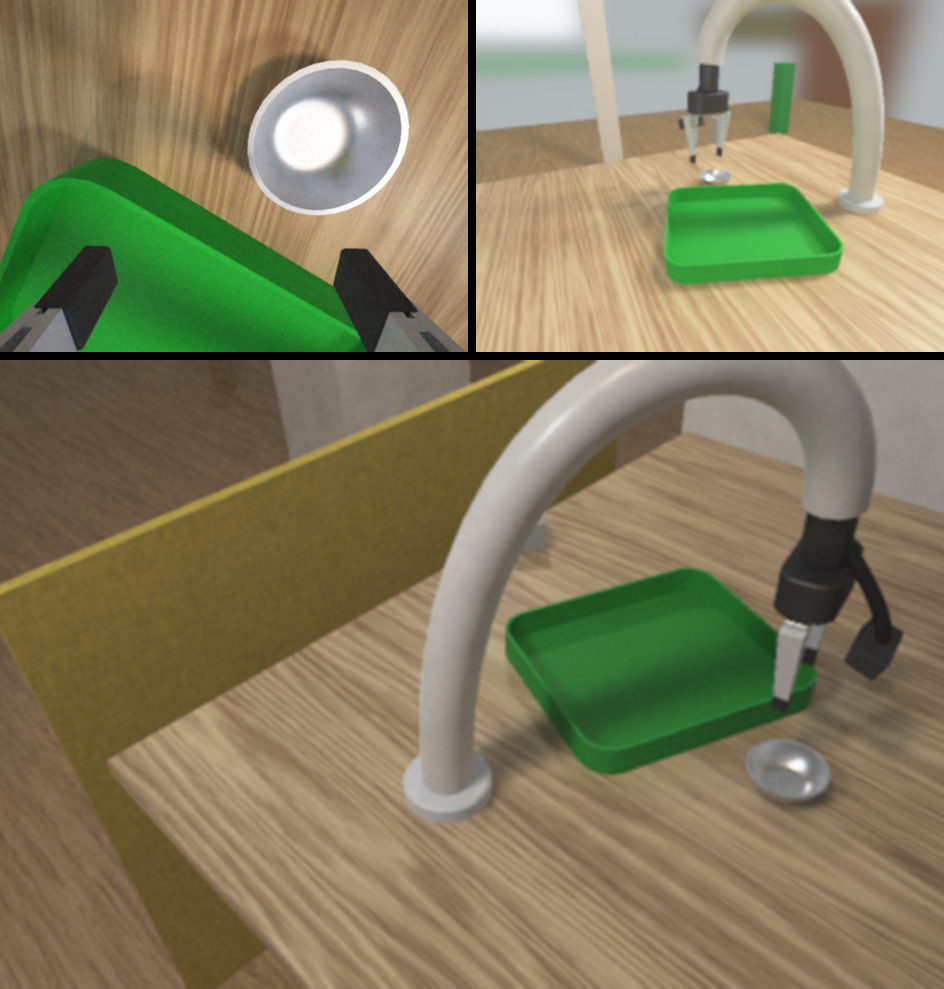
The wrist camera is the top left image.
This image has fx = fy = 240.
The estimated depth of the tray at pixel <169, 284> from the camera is 0.189 metres.
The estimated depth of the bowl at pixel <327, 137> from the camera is 0.146 metres.
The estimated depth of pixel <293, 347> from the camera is 0.213 metres.
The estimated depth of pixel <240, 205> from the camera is 0.167 metres.
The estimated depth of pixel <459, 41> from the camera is 0.132 metres.
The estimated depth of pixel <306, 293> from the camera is 0.158 metres.
